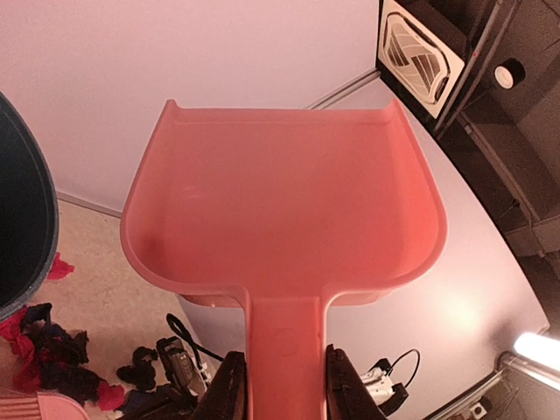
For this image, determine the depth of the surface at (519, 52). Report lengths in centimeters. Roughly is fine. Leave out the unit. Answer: 194
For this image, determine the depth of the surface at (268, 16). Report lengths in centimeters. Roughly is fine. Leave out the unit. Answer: 56
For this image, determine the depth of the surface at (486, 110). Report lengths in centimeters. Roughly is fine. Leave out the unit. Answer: 274
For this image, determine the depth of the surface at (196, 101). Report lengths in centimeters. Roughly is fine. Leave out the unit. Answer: 67
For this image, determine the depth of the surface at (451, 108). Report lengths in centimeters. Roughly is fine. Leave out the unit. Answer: 262
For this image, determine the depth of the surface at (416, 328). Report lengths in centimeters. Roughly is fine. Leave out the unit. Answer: 78
